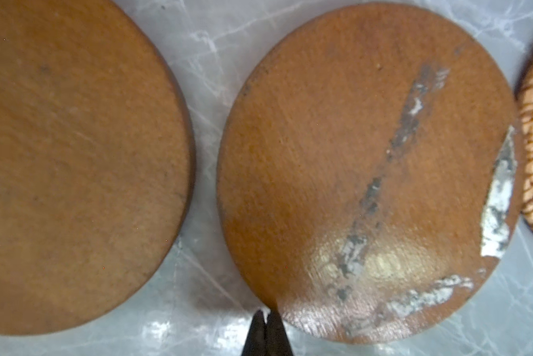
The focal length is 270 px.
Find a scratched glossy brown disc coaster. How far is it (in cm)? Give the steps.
Position in the image: (373, 156)
Edges: (219, 159), (513, 185)
Size in the image = √((513 - 219)² + (185 - 159)²) = 295 px
Actual size ≈ 10.3 cm
Depth = focal length × actual size / size in the image = 270 × 10.3 / 295 = 9.4 cm
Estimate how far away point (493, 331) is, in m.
0.116
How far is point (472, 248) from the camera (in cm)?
9.5
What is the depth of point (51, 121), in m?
0.080
